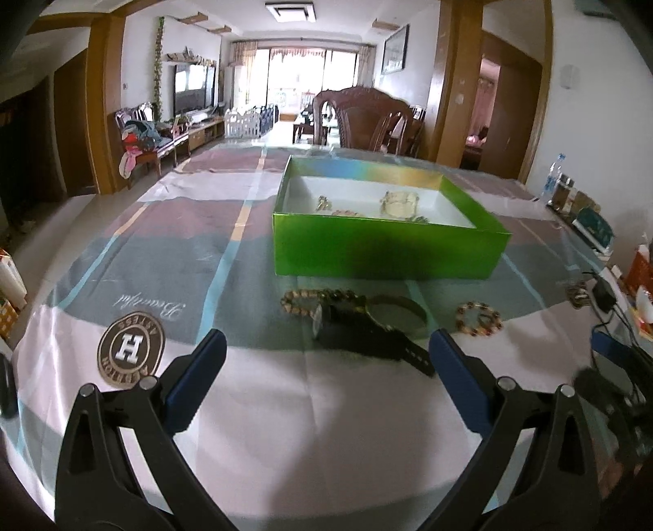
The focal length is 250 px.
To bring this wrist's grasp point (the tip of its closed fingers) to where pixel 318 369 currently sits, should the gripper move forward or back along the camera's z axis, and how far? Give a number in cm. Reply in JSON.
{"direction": "forward", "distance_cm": 5.0}

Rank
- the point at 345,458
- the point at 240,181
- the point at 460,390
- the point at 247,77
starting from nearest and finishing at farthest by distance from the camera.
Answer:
1. the point at 460,390
2. the point at 345,458
3. the point at 240,181
4. the point at 247,77

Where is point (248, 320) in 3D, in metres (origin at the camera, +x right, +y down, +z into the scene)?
(-0.069, 0.054, 0.209)

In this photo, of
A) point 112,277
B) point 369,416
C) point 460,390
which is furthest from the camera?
point 112,277

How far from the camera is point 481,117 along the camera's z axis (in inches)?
145.27

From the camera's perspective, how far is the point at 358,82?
4727 mm

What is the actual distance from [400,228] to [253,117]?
483.5 centimetres

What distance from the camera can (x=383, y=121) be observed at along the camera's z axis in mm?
958

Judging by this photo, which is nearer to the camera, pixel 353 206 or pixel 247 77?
pixel 353 206

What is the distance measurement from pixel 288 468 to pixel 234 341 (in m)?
0.11

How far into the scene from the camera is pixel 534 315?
0.24 meters

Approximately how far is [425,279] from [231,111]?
16.821 feet

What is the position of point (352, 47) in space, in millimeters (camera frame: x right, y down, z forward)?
(570, -4811, 4200)

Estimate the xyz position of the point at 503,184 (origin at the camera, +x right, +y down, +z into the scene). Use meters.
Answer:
(0.642, -0.272, 0.722)

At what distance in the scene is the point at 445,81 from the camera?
65.05 inches

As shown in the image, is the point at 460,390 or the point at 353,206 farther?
the point at 353,206

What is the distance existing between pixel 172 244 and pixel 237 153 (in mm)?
431

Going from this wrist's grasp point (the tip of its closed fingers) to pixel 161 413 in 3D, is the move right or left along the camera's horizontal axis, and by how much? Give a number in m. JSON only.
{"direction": "left", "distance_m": 0.049}

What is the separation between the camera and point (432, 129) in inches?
79.43

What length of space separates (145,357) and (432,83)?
9.146 feet

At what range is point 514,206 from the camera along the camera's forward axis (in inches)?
20.76

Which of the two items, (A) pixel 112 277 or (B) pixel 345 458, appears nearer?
(B) pixel 345 458

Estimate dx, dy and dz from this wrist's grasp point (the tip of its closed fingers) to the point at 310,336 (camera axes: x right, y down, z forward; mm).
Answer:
(-14, 30, 74)

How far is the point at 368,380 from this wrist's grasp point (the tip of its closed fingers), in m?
0.08

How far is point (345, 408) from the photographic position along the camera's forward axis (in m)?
0.16

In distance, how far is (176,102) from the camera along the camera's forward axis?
2.96m

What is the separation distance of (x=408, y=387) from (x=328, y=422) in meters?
0.07
